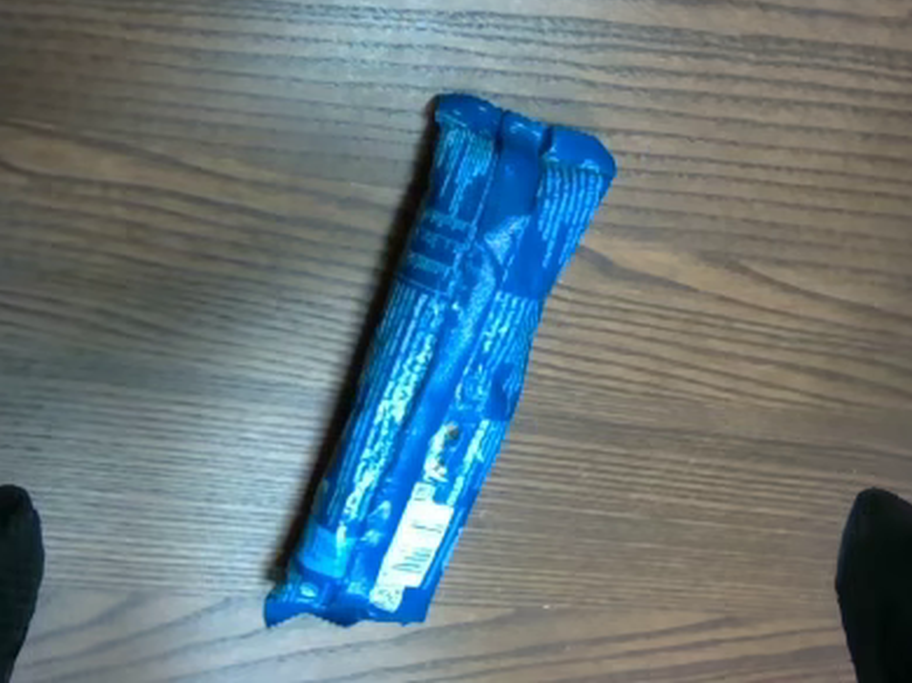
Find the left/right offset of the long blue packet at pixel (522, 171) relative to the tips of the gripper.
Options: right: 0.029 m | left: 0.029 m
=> right: 0.029 m
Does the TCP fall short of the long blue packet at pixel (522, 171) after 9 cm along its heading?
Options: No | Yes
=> Yes
